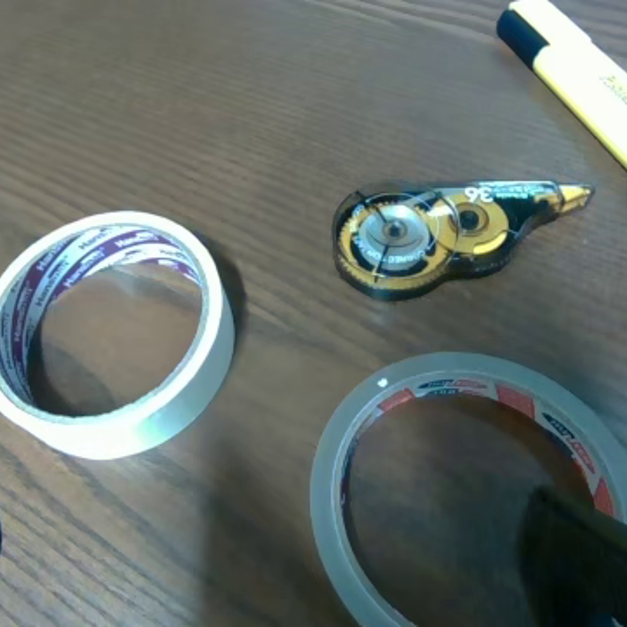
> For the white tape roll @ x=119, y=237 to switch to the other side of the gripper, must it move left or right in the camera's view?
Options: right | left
right
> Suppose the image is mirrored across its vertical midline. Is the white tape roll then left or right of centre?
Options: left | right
right
